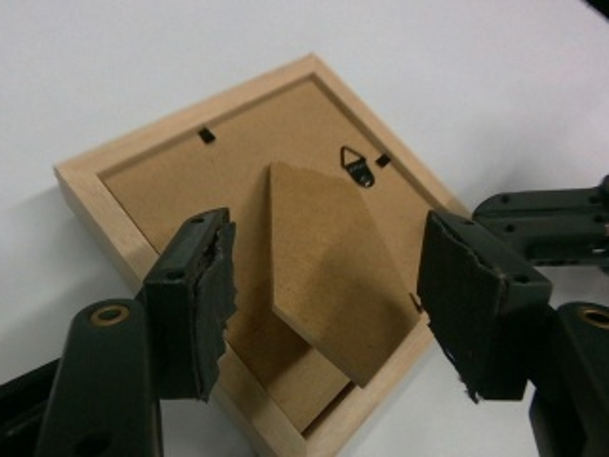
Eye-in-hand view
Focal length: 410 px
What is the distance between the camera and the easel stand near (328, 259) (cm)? 11.8
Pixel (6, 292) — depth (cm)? 13.2
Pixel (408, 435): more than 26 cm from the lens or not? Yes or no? No.
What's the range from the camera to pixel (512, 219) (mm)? 145
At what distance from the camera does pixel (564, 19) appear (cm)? 35.1
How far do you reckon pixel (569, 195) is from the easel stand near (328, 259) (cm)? 8.9
